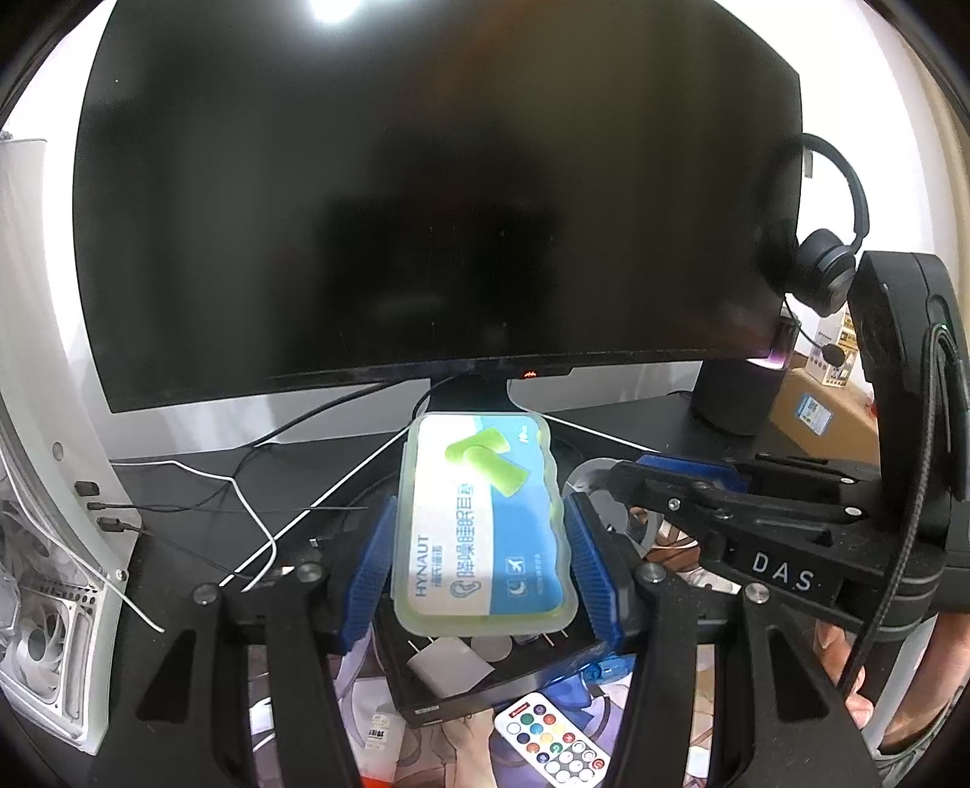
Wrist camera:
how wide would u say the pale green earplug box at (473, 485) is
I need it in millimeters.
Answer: Around 51 millimeters across.
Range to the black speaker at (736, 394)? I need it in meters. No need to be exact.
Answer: The depth is 0.45 meters.
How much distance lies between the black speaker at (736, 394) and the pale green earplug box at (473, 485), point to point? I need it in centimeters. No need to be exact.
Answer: Roughly 50 centimeters in a straight line.
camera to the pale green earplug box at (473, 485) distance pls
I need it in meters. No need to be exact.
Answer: Close to 0.12 meters.
